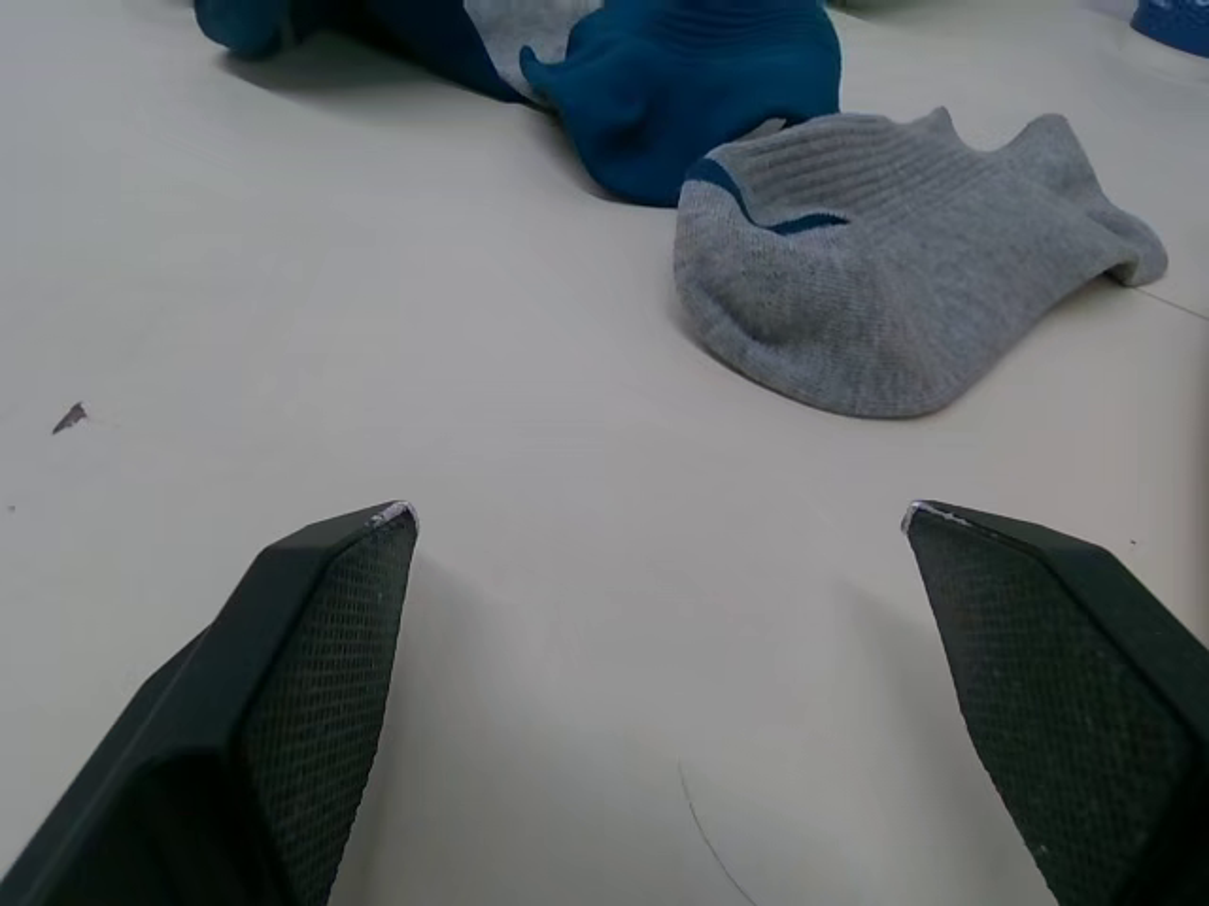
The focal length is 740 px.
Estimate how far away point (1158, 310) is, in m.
0.221
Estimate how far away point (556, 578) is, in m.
0.117
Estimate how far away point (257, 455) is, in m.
0.122
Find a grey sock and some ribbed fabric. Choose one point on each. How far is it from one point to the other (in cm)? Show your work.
Grey sock: at (866, 259), depth ≈ 16.0 cm
Ribbed fabric: at (665, 80), depth ≈ 20.8 cm
Offset across the image ≈ 7.5 cm
Depth offset = 20.8 − 16.0 = 4.8 cm
Total distance = √(offset across the image² + depth offset²) = √(7.5² + 4.8²) = 8.9 cm
